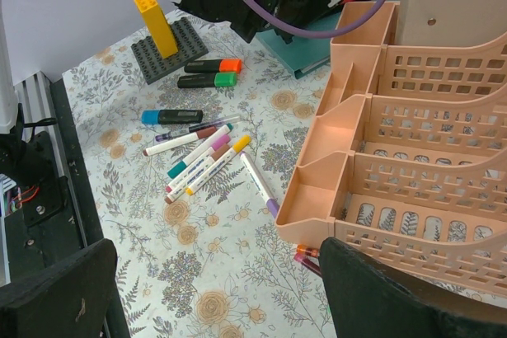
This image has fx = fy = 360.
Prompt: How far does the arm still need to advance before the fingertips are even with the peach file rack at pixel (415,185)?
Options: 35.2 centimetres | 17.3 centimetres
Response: 17.3 centimetres

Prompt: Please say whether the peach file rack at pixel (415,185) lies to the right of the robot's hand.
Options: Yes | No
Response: Yes

